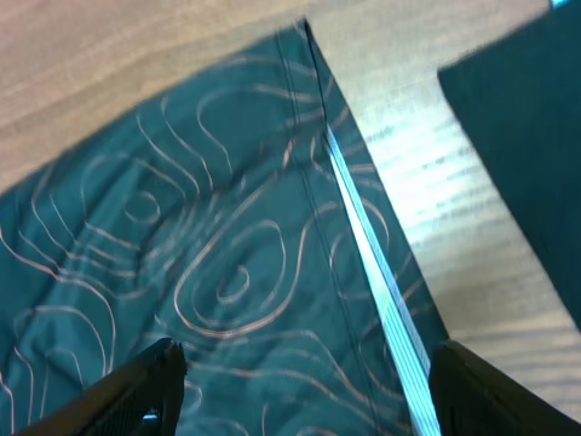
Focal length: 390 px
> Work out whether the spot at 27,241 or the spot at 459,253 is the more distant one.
The spot at 27,241.
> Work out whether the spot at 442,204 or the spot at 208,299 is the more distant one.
The spot at 208,299.
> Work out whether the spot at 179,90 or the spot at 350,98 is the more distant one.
The spot at 179,90.
